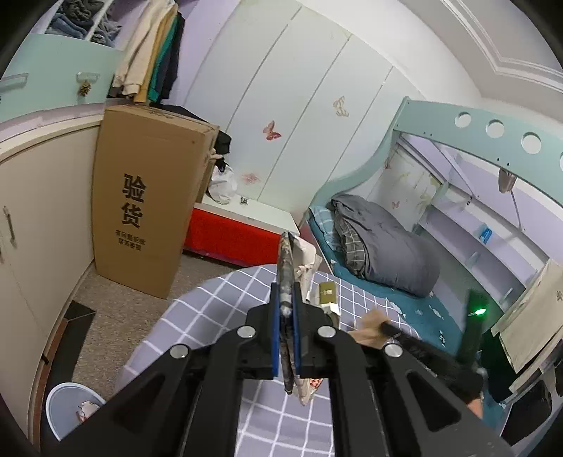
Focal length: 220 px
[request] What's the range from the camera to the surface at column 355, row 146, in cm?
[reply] 144.8 cm
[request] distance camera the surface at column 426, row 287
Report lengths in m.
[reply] 1.286 m
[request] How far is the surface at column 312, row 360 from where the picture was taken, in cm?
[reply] 6.9 cm
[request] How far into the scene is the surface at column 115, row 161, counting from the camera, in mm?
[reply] 590 mm
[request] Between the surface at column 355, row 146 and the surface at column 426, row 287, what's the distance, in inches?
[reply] 46.0 in
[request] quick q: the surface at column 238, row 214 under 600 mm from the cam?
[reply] No
